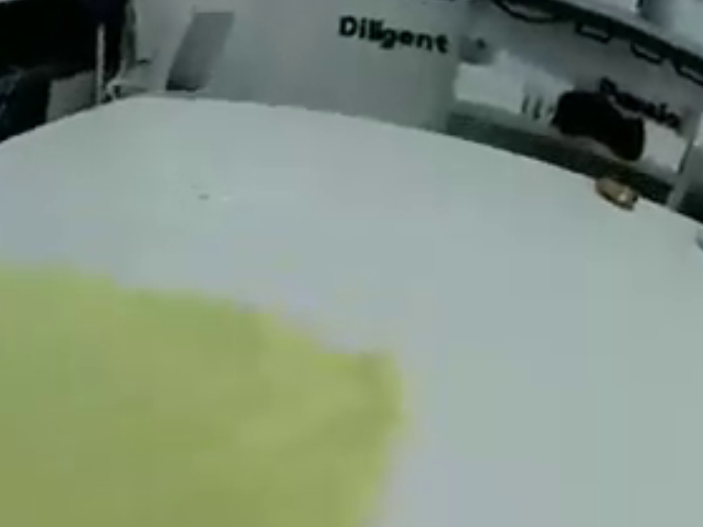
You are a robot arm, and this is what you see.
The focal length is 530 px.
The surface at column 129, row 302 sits 328 mm from the camera.
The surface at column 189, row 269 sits 393 mm from the camera.
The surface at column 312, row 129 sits 893 mm from the camera.
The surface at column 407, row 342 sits 344 mm from the camera.
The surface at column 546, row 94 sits 1931 mm from the camera.
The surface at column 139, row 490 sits 201 mm from the camera.
